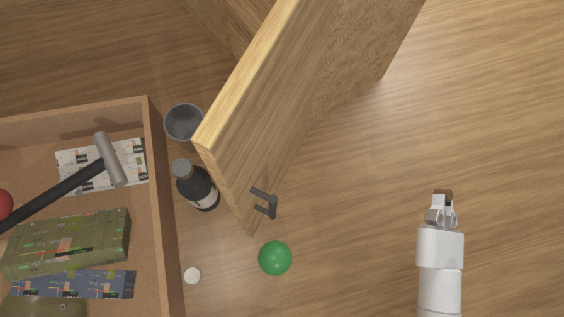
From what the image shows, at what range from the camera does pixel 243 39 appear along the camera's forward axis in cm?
89.9

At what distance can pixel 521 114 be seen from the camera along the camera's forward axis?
0.88 meters

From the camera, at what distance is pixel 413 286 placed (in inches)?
29.75

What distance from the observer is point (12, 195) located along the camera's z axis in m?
0.78

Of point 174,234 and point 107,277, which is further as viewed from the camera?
point 174,234

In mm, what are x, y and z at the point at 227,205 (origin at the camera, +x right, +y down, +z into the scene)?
(-113, 99, 793)

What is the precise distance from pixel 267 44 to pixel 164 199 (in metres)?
0.53

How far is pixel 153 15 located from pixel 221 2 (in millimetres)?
300

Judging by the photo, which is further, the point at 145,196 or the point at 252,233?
the point at 145,196

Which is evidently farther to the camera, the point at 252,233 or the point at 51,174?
the point at 51,174

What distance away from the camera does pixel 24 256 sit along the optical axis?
2.057 feet

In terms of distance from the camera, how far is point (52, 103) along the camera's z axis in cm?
85.0

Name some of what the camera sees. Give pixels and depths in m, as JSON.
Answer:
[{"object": "ball", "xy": [275, 258], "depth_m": 0.700}, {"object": "cup", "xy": [183, 124], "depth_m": 0.800}, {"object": "box", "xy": [79, 284], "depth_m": 0.638}]

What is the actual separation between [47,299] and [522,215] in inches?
38.11

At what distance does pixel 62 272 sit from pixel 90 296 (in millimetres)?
70

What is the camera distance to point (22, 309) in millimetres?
705

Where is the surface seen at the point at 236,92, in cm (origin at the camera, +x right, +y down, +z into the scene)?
(-2.9, -4.2, 24.5)

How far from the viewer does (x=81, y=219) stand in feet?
2.27
